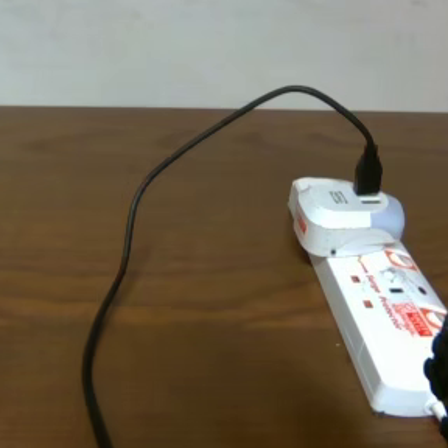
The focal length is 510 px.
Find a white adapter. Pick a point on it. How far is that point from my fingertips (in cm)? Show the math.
Where the fingertips would meet: pixel (165, 371), depth ≈ 9.5 cm
White adapter: pixel (386, 307), depth ≈ 29.6 cm
Ahead = object depth - fingertip depth = 29.6 - 9.5 = 20.1 cm
Right of the fingertips ≈ 12.9 cm
Down from the fingertips ≈ 3.7 cm
Total distance = √(ahead² + right² + down²) = √(20.1² + 12.9² + 3.7²) = 24.2 cm
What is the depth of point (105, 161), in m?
0.497
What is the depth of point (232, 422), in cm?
26.0
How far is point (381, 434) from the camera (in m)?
0.255
